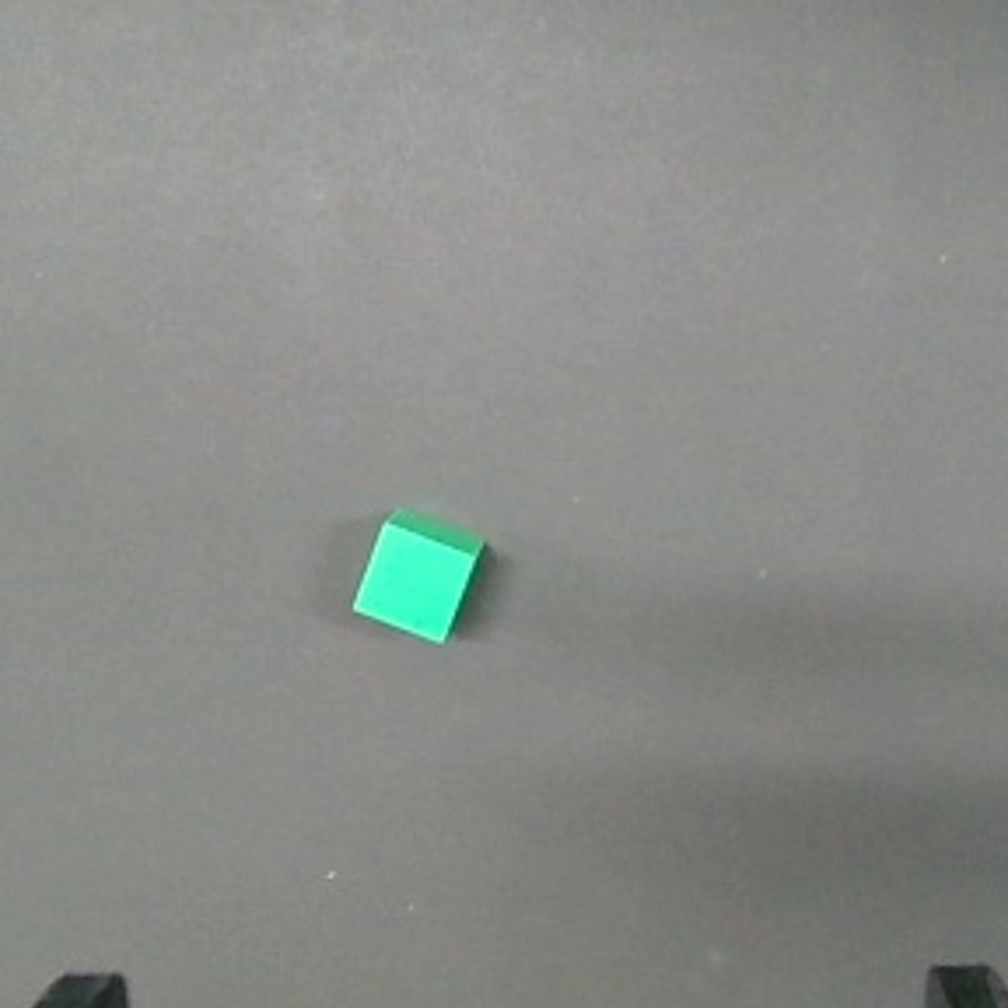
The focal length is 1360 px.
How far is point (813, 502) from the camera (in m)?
0.522
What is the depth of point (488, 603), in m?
0.529
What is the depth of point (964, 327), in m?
0.510
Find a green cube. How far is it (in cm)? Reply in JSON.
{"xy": [418, 575], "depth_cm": 49.4}
